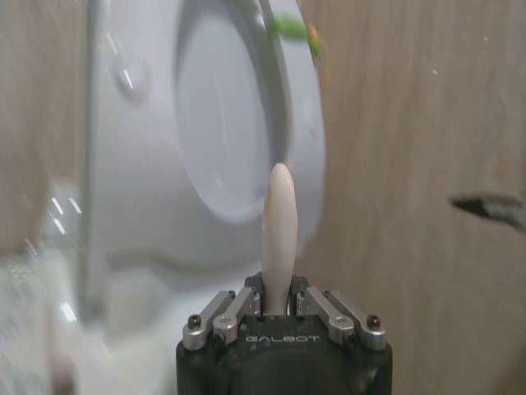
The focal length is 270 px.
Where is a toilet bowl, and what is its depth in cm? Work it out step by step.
Position in the image: (203, 100)
Edges: (54, 197), (321, 197)
Size in the image = 321 − 54 = 267 px
Actual size ≈ 44.5 cm
Depth = focal length × actual size / size in the image = 270 × 44.5 / 267 = 45.0 cm
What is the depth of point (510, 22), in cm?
55.2
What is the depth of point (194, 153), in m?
0.412
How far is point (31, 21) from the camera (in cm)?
48.8
